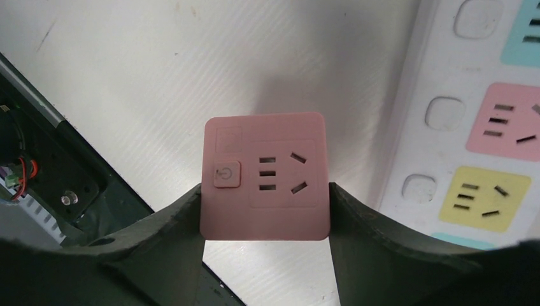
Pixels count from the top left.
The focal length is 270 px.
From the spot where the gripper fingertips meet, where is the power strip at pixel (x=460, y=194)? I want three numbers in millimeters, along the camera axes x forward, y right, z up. (-9, 102, -3)
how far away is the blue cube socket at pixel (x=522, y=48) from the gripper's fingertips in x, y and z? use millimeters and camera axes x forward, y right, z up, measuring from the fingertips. (-37, 108, 63)
